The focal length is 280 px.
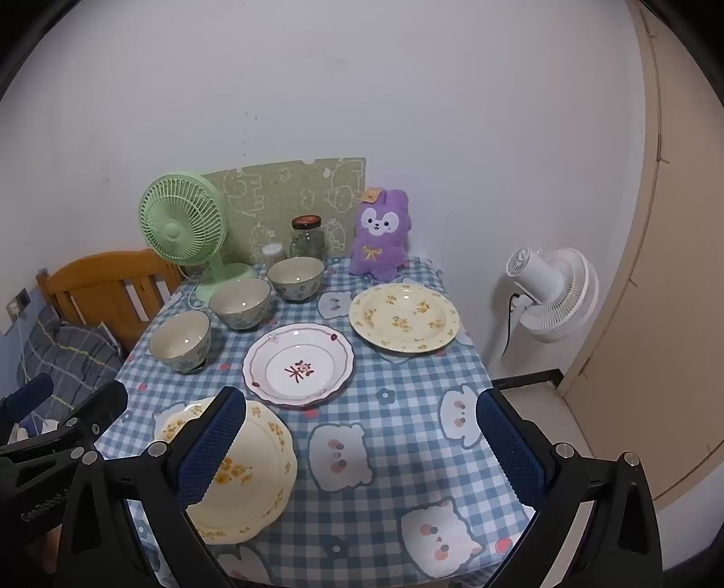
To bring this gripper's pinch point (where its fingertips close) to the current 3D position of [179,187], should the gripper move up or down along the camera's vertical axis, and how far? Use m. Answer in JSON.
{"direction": "up", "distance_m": 0.270}

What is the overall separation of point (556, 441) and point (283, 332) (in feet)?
4.27

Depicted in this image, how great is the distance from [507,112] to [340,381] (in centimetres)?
76.9

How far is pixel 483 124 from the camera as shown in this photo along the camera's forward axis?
0.55 meters

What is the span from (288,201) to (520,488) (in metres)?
0.73

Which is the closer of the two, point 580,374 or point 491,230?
point 491,230

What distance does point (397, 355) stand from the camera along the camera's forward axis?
472mm

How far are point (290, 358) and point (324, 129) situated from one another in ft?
1.73

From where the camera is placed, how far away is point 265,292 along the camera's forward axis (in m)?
0.53

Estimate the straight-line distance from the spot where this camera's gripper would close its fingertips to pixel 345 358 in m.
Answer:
0.30

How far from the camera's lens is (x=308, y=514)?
10.14 inches

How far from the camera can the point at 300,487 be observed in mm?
286

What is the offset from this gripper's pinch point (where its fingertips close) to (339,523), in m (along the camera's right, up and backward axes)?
(-0.025, -0.207, -0.120)

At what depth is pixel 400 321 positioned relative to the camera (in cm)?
54.0

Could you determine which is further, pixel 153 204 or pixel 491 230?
pixel 491 230

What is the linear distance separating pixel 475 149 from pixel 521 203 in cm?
22.7

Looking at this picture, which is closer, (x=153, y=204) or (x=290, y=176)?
(x=153, y=204)

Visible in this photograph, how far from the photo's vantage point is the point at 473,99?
51.3cm

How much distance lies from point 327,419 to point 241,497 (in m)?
0.17

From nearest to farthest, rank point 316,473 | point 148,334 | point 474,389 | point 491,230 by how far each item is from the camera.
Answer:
point 316,473
point 474,389
point 148,334
point 491,230

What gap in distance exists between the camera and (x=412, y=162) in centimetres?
62.4

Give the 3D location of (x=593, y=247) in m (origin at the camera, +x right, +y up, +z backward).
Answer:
(0.897, 0.244, -0.771)

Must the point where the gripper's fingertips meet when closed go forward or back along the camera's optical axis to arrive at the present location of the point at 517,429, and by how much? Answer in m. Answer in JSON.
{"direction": "back", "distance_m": 0.055}

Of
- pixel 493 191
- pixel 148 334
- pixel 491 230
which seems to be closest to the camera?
pixel 148 334

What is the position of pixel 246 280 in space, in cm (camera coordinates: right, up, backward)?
(-24.0, 6.3, -55.3)

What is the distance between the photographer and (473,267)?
0.81 m

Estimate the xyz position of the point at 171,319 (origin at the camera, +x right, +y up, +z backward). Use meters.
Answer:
(-0.357, -0.017, -0.442)
